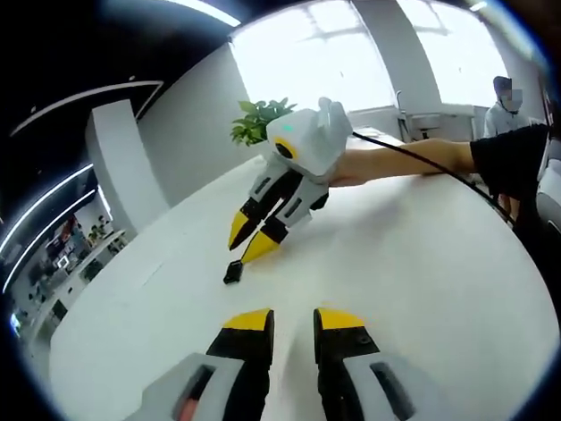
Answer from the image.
Measured from the camera, the single white round worktop near column 422, row 265 is 12.9 centimetres away.
The estimated depth of the spot at column 343, row 298 from the camera is 13.7 centimetres.
Between the spot at column 191, row 83 and the spot at column 221, row 275, the lens is nearest to the spot at column 221, row 275.
Comparing the spot at column 145, row 182 and the spot at column 363, row 331, the smaller distance from the camera belongs to the spot at column 363, row 331.
The single white round worktop near column 422, row 265 and the spot at column 343, row 298 sit about 7.8 centimetres from each other.
Straight-line distance, the spot at column 185, row 183 to the spot at column 160, row 105: 140.8 centimetres.
